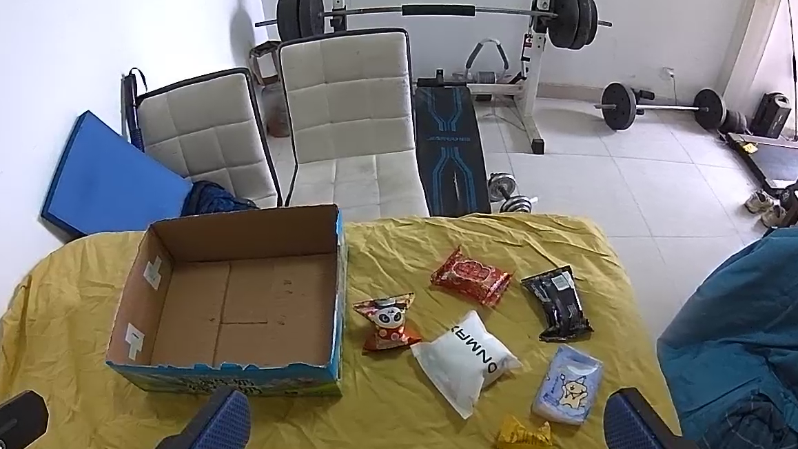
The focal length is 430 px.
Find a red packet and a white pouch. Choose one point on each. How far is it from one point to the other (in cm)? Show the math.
Red packet: pixel (470, 276), depth ≈ 64.4 cm
White pouch: pixel (463, 359), depth ≈ 54.5 cm
Gap across the image ≈ 10.8 cm
Depth gap = 64.4 - 54.5 = 9.9 cm
Total distance = sqrt(gap across the image^2 + depth gap^2) = sqrt(10.8^2 + 9.9^2) = 14.7 cm
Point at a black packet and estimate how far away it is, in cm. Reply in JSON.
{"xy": [556, 302], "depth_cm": 62.0}
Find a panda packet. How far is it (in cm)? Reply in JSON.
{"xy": [387, 325], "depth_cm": 56.6}
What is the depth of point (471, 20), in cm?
195.8
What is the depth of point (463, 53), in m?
2.115
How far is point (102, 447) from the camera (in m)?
0.454
